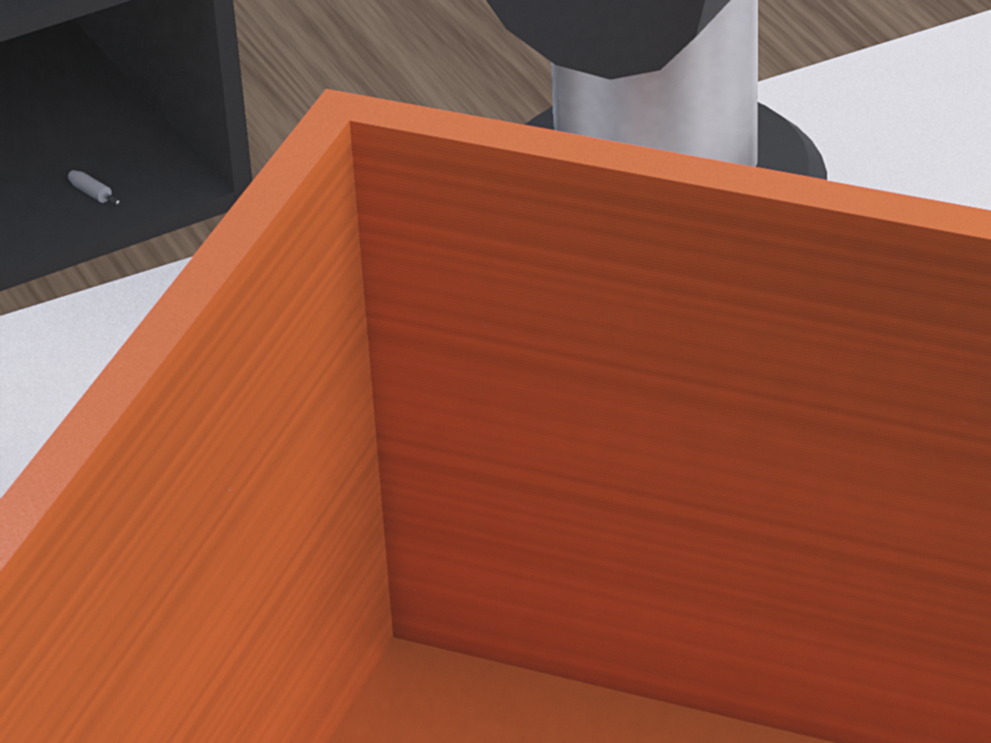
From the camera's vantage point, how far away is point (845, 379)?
1.826 feet

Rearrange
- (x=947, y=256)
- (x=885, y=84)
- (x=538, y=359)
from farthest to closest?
(x=885, y=84)
(x=538, y=359)
(x=947, y=256)

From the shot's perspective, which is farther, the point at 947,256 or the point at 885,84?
the point at 885,84

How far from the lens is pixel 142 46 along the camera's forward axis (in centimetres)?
213.0

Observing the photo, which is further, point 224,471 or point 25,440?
point 25,440

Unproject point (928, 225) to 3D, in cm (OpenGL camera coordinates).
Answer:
(6.9, 2.3, -53.2)

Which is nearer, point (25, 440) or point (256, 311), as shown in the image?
point (256, 311)

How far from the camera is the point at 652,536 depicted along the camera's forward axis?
594mm

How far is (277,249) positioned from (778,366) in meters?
0.09

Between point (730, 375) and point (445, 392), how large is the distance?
0.183ft

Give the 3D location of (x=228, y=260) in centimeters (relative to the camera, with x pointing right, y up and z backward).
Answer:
(-4.3, 1.8, -53.3)

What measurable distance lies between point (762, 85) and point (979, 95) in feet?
0.17

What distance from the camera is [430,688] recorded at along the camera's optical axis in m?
0.62

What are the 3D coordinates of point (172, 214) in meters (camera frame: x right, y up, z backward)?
(-0.198, 0.097, -2.052)

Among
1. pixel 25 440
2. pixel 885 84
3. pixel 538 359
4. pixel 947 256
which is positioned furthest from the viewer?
pixel 885 84

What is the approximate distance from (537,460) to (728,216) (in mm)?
70

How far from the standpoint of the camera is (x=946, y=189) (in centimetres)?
75.1

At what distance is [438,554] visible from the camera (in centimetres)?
61.8

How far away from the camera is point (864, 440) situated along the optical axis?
1.847ft

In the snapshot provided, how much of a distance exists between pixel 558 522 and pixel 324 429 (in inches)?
1.92

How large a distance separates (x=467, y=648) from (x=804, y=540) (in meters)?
0.08

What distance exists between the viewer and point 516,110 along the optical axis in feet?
7.05

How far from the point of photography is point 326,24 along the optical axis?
2245 millimetres
